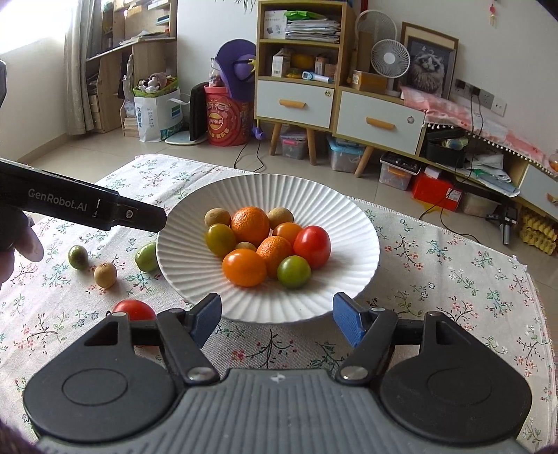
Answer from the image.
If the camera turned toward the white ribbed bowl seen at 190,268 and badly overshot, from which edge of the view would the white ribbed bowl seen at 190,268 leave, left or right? Right
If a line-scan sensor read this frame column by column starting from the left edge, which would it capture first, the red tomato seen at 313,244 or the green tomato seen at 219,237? The green tomato
